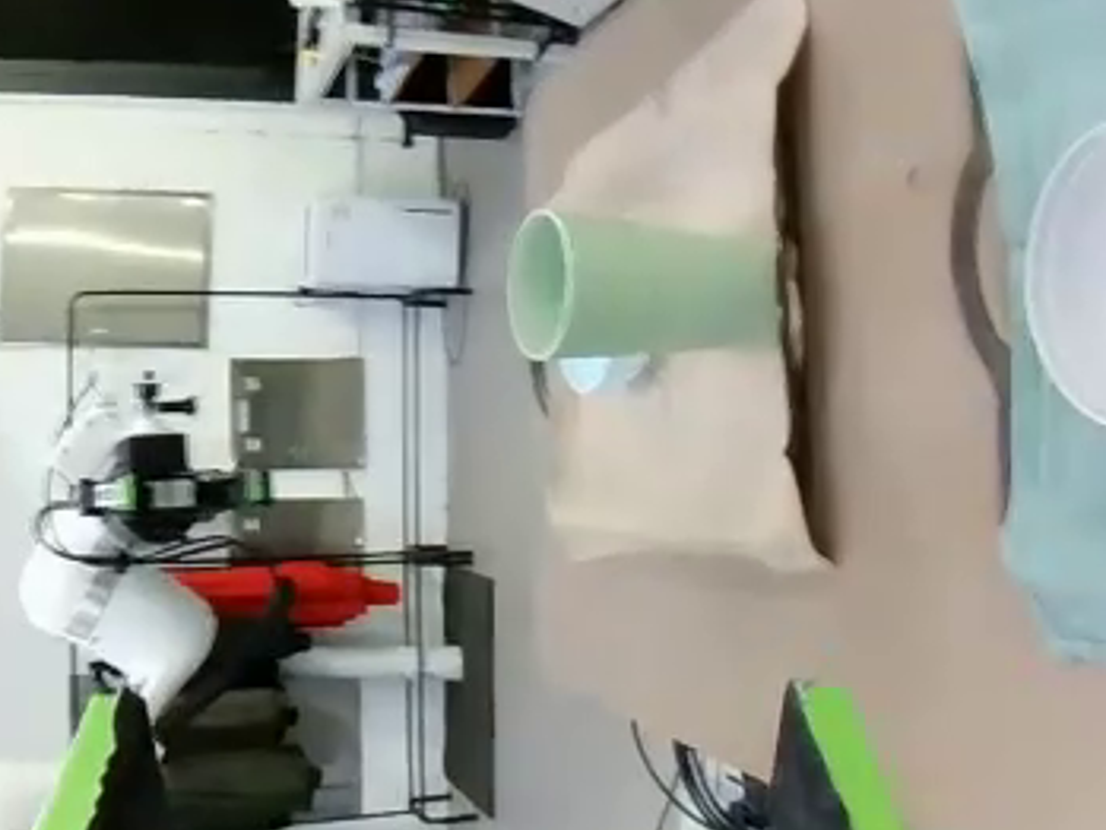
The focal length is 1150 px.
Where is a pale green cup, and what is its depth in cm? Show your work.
Pixel: (594, 286)
Edge pixels: (643, 226), (643, 353)
Span in pixels = 353 - 226 = 127 px
True span ≈ 7.7 cm
Depth = focal length * true span / span in pixels = 1150 * 7.7 / 127 = 69.7 cm
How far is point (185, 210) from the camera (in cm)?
425.8
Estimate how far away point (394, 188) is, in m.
4.434
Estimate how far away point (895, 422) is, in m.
0.585
